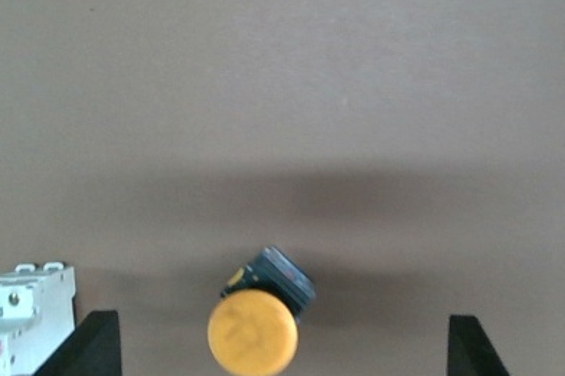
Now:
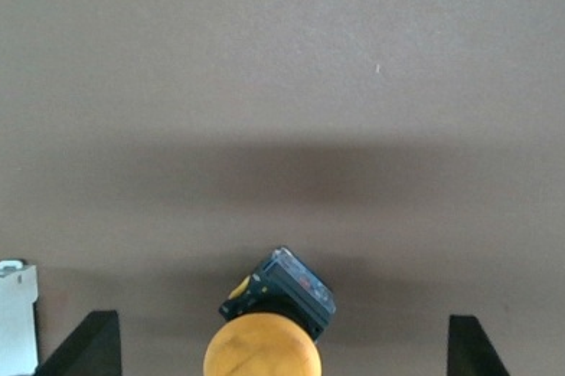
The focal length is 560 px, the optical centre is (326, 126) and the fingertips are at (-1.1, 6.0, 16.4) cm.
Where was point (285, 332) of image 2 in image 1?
[269, 304]
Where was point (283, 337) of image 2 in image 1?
[267, 308]
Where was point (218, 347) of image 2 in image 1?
[218, 317]
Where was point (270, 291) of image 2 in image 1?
[260, 280]
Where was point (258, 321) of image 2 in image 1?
[248, 297]
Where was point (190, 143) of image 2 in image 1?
[197, 165]
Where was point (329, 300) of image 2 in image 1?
[309, 288]
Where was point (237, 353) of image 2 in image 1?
[232, 320]
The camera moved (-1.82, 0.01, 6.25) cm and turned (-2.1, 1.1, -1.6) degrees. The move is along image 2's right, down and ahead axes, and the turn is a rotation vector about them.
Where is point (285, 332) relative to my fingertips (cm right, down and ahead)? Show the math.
Match in image 1: (269, 304)
Lens distortion: small
With the camera's turn undone = (269, 304) rotated by (2.1, -1.1, 1.6) degrees = (254, 280)
Disparity in y = 280 - 332 = -52 px
Pixels from centre = 280 - 126 = 154 px
Depth = (focal length · move down - pixels from centre · move ahead) / disparity = (560 · 0.01 - 154 · 6.25) / (-52) = (5.6 - 962.5) / (-52) = -956.9 / (-52) = 18.4 cm
Right of the camera = (x - centre x) · depth / focal length = (285 - 326) · 18.4 / 560 = -1.3 cm
Down from the camera = (y - centre y) · depth / focal length = (332 - 126) · 18.4 / 560 = 6.8 cm
Offset = (right, down, depth) - fingertips = (-1.3, 6.8, 18.4) - (-1.1, 6.0, 16.4) = (-0.2, 0.8, 2.0) cm
Would closing now pinch that exact spot? no
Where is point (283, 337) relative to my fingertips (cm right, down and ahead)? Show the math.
Match in image 1: (267, 308)
Lens distortion: small
With the camera's turn undone = (267, 308) rotated by (2.1, -1.1, 1.6) degrees = (252, 284)
Disparity in y = 284 - 337 = -53 px
Pixels from centre = 284 - 126 = 158 px
Depth = (focal length · move down - pixels from centre · move ahead) / disparity = (560 · 0.01 - 158 · 6.25) / (-53) = (5.6 - 987.5) / (-53) = -981.9 / (-53) = 18.5 cm
Right of the camera = (x - centre x) · depth / focal length = (283 - 326) · 18.5 / 560 = -1.4 cm
Down from the camera = (y - centre y) · depth / focal length = (337 - 126) · 18.5 / 560 = 7.0 cm
Offset = (right, down, depth) - fingertips = (-1.4, 7.0, 18.5) - (-1.1, 6.0, 16.4) = (-0.3, 1.0, 2.1) cm
Would closing now pinch that exact spot? no
